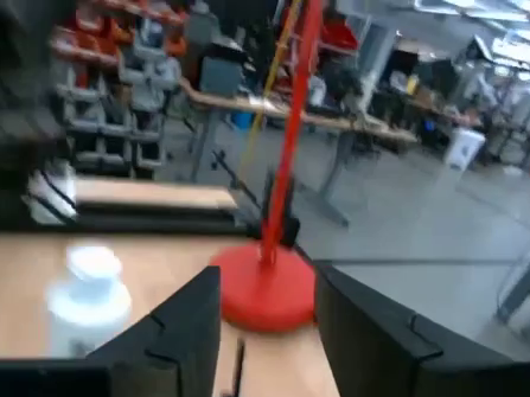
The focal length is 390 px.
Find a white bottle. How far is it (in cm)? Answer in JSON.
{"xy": [89, 298], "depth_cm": 21.8}
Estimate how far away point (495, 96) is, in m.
4.681
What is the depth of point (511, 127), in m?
4.773
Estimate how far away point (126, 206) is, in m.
0.572
